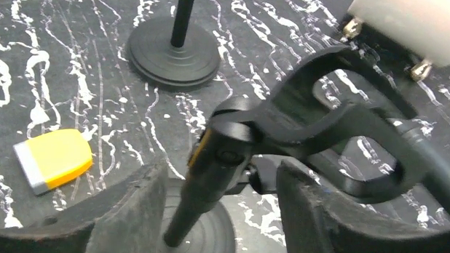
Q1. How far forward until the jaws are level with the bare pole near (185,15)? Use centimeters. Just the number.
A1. 22.1

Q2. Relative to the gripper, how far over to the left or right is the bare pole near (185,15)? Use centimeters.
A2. left: 4.0

